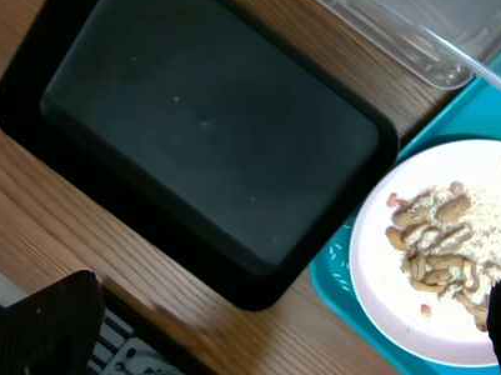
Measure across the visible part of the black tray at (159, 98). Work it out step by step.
Actual span ≈ 27.2 cm
Edges: (43, 7), (333, 231)
Span in the image = √((333 − 43)² + (231 − 7)²) = 366 px
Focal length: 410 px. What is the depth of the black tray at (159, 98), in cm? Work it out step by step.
Depth = focal length × actual span ÷ span in the image = 410 × 27.2 ÷ 366 = 30.5 cm
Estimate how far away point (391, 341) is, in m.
0.348
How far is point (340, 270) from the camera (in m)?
0.343
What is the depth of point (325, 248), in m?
0.339
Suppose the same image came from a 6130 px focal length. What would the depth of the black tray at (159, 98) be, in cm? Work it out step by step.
Depth = focal length × actual span ÷ span in the image = 6130 × 27.2 ÷ 366 = 455.6 cm
